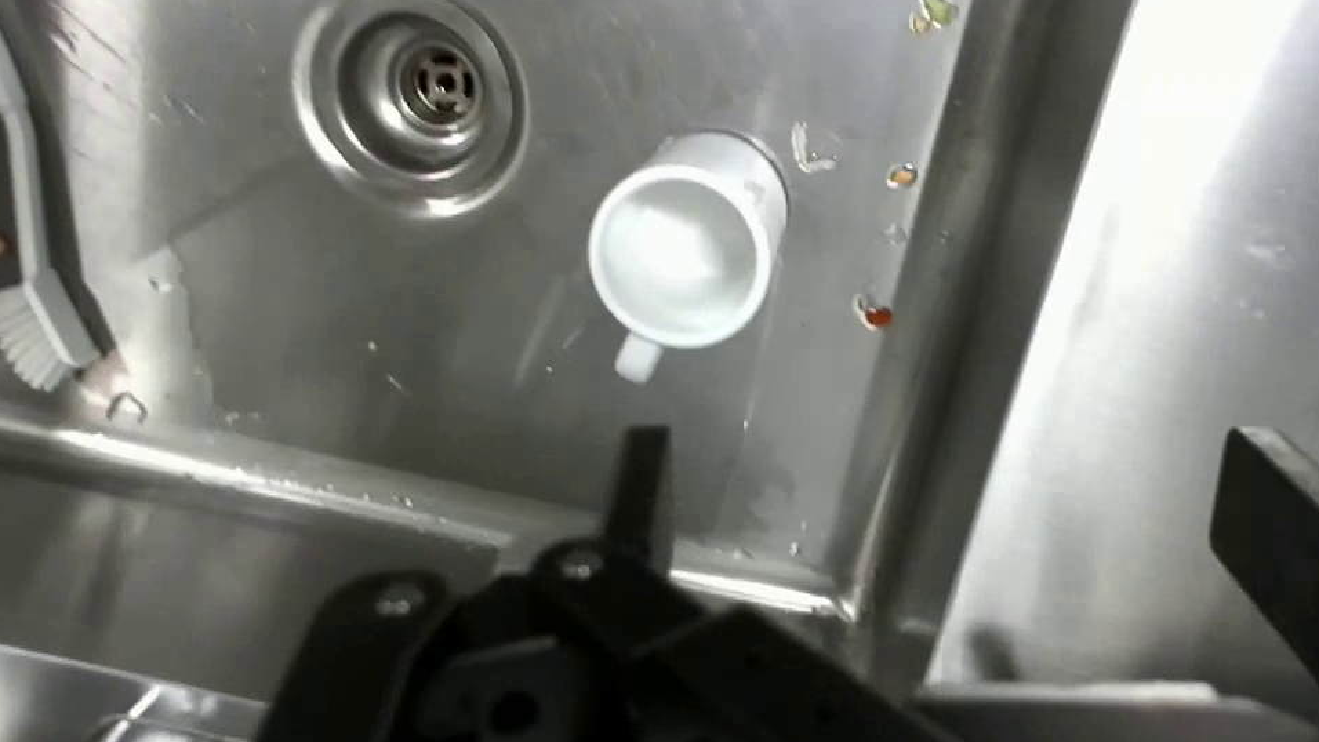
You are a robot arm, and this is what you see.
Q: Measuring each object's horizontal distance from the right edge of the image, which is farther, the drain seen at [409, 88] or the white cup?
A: the drain
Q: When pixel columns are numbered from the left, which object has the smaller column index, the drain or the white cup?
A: the drain
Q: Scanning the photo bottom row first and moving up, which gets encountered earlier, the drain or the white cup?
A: the white cup
